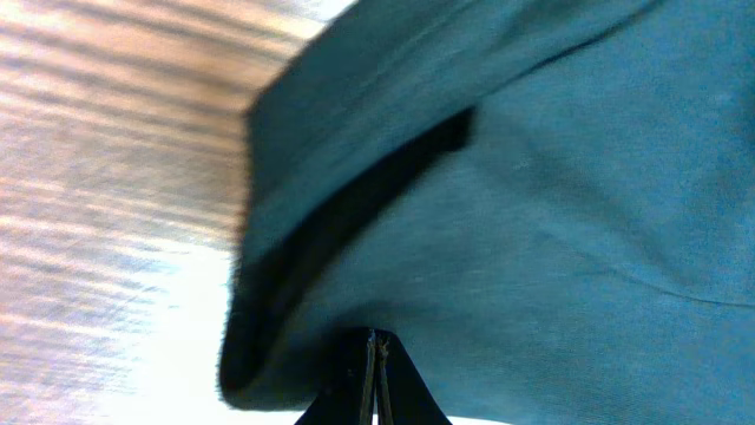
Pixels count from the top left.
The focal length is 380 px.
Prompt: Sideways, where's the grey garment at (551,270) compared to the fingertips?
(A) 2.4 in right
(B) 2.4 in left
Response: (A)

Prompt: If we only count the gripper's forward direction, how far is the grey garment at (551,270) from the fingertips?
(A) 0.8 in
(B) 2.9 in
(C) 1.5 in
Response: (C)

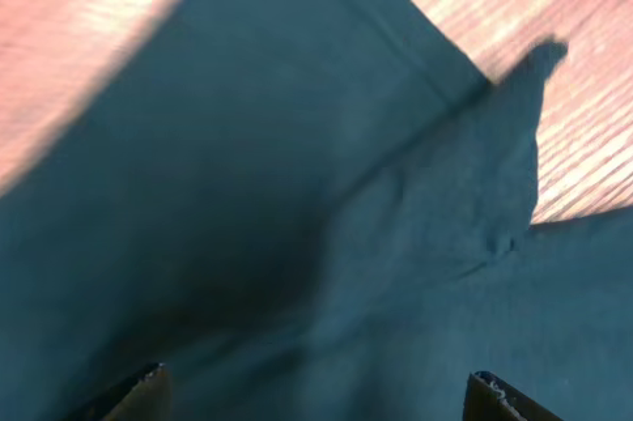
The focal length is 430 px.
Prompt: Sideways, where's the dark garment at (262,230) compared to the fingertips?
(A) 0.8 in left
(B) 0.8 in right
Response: (A)

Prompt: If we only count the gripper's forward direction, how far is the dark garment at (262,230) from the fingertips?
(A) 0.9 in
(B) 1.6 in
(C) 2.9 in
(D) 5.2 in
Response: (C)

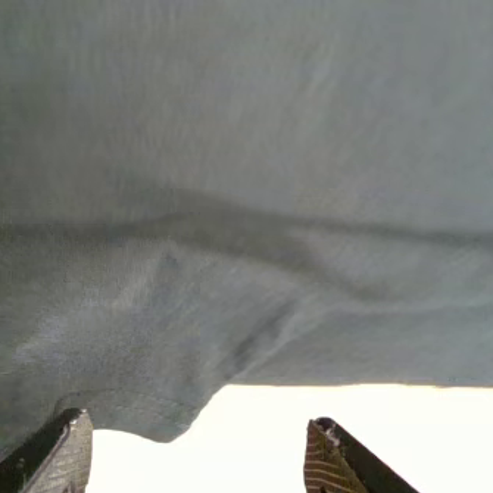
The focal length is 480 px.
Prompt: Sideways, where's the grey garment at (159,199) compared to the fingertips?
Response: 0.6 in left.

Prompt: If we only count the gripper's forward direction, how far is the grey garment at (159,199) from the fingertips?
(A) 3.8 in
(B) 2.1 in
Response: (A)

